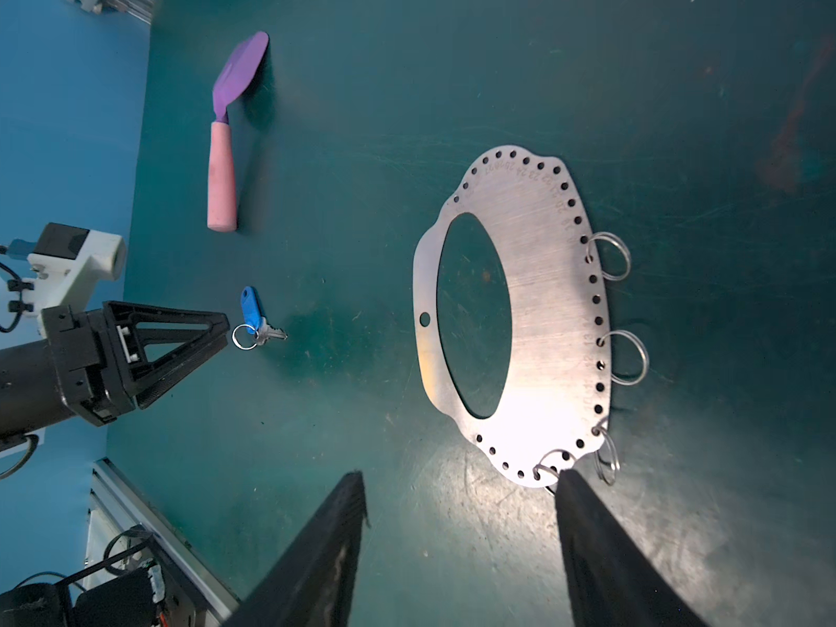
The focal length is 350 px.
Compared with the pink handle, does the blue tag at [248, 297] have more room between it and the photo's bottom edge?

No.

Suppose two copies of the purple shovel slid sideways at the same speed in opposite directions. Which way, left or right, is the one that exits the photo last going?

Right.

With sorted(objs, key=lambda o: -o.x), would the pink handle appear after or before a detection at the image's centre column?

After.

